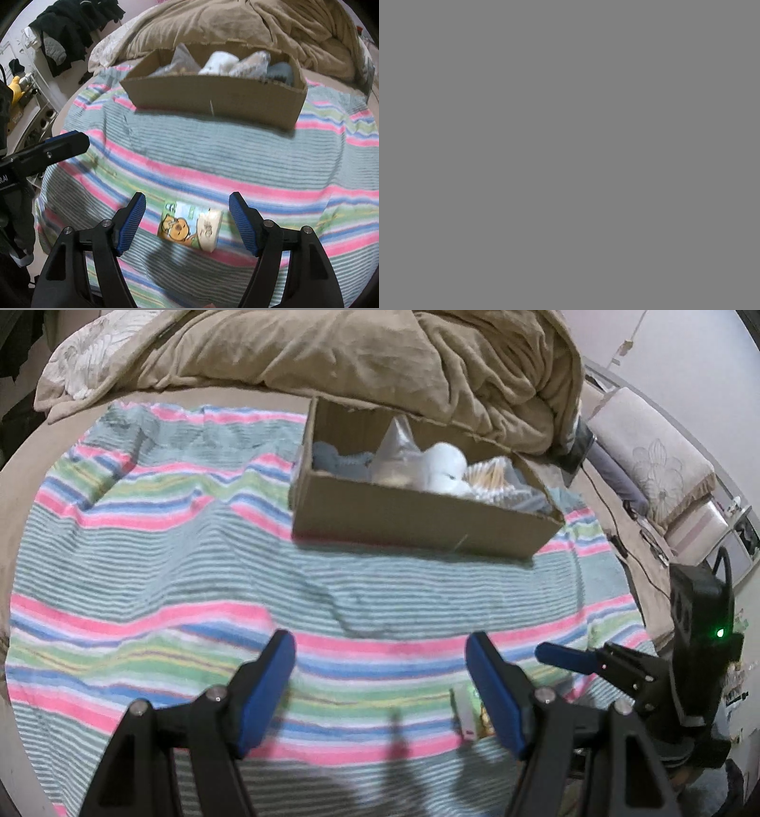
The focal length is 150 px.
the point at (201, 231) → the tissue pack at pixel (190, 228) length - 1.1 centimeters
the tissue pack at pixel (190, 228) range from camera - 13.4 centimeters
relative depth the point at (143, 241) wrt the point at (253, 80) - 3.8 centimeters
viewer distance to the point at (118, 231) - 6.7 centimeters
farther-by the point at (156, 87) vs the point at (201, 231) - 4.9 centimeters
